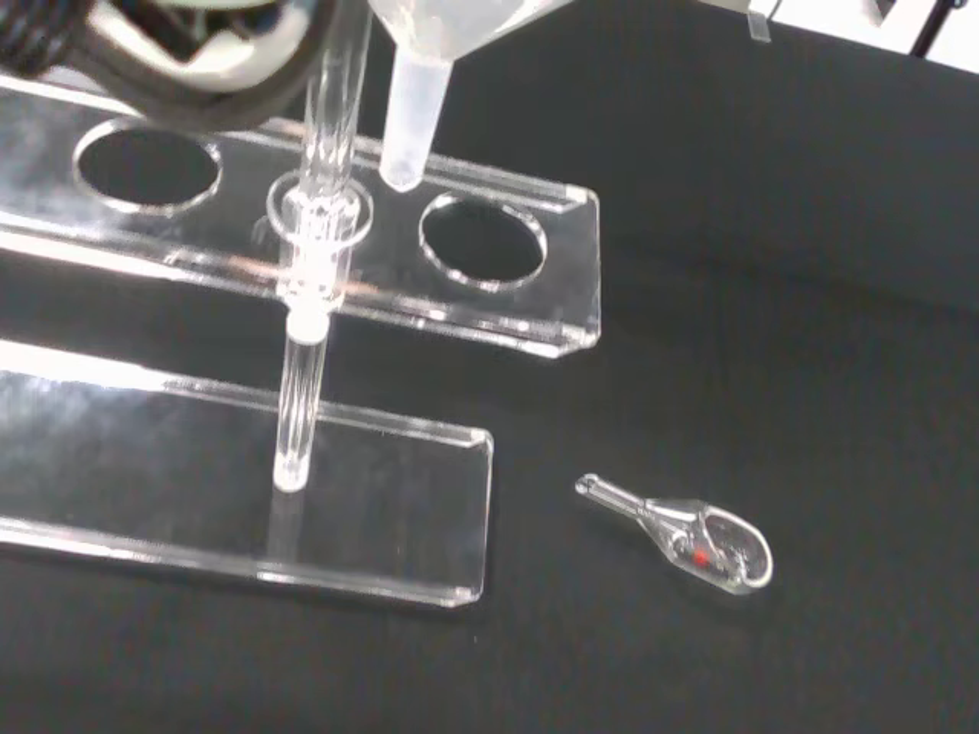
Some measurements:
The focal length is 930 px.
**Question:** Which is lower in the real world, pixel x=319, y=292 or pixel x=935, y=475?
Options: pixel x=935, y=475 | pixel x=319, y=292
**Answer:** pixel x=935, y=475

